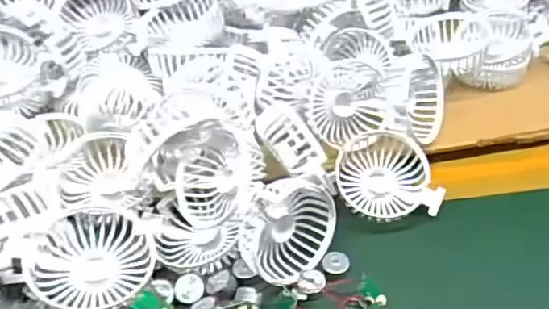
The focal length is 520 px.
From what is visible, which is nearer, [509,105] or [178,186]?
[178,186]

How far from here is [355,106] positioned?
21.31 inches

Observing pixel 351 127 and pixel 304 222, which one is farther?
pixel 351 127

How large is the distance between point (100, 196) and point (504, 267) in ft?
1.45

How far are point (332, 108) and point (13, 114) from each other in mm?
321

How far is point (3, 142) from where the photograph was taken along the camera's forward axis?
1.744ft

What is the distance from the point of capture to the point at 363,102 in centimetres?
54.2

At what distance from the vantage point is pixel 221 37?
24.23 inches

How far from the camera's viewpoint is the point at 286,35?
1.860ft

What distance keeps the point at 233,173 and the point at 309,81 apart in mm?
144

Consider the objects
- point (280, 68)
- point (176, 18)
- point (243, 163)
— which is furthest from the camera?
point (176, 18)

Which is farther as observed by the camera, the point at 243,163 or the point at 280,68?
the point at 280,68

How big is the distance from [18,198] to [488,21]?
518mm

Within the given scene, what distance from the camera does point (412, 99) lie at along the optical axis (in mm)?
533

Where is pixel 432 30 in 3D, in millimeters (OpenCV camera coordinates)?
(190, -147, 613)

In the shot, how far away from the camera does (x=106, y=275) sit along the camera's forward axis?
17.20 inches

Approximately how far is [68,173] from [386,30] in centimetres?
35.3

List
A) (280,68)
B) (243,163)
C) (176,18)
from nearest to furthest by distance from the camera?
(243,163), (280,68), (176,18)

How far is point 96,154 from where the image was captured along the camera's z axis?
0.53m

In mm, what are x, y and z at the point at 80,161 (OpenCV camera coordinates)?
(-179, 9, 529)

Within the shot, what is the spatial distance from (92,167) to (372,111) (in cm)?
27.9

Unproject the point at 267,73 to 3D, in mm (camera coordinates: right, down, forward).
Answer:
(-4, -78, 533)

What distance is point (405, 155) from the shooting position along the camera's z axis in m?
0.52
